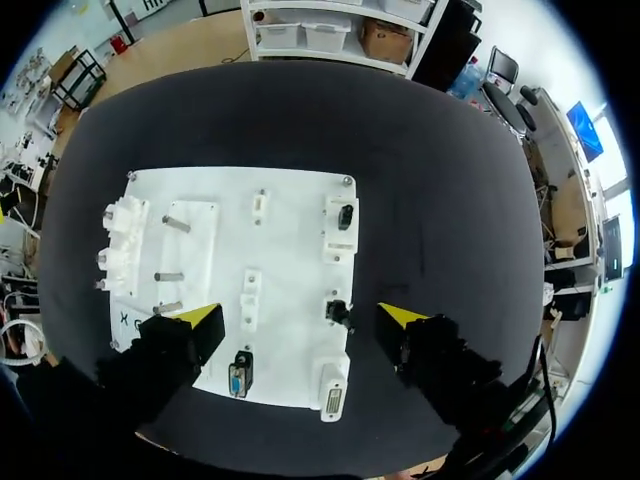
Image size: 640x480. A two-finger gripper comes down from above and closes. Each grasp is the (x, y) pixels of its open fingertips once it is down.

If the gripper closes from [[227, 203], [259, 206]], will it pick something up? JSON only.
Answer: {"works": false, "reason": "finger_hits_object"}

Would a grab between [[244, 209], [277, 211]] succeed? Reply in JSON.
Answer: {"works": true}

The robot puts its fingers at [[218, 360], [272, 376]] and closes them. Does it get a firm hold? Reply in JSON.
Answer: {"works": true}

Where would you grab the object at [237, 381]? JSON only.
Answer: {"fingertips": [[225, 366], [264, 371]]}

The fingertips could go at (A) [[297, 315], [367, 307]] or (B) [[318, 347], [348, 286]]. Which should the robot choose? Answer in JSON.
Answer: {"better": "A", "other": "blocked"}

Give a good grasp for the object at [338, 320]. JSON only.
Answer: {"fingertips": [[311, 312], [354, 309]]}

